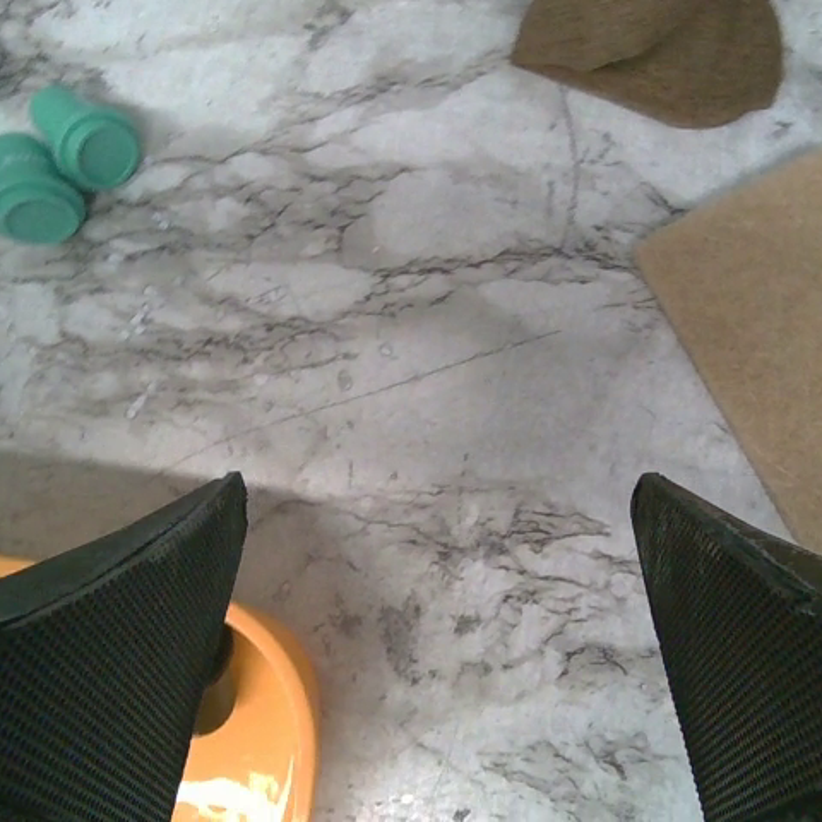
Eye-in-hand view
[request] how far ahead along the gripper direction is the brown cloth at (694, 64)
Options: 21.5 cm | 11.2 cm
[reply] 21.5 cm
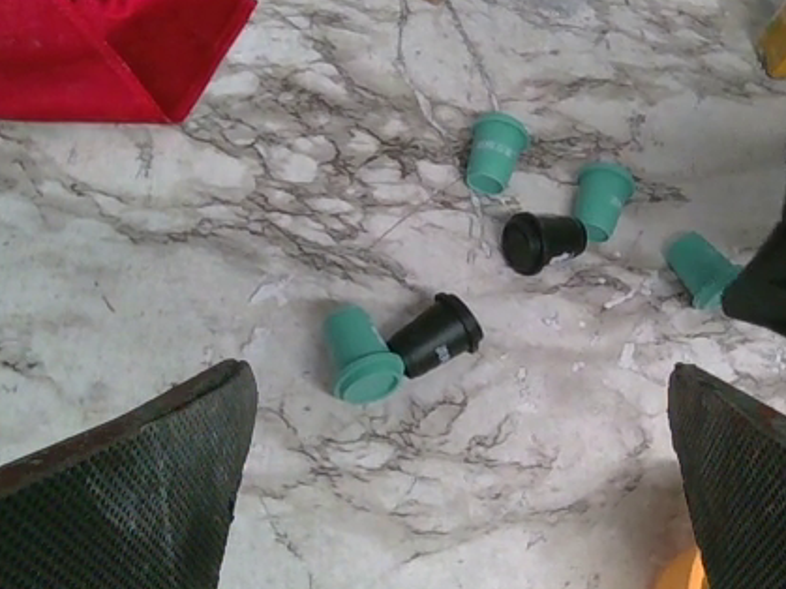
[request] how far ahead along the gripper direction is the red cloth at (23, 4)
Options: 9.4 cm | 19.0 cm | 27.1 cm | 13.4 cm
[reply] 27.1 cm
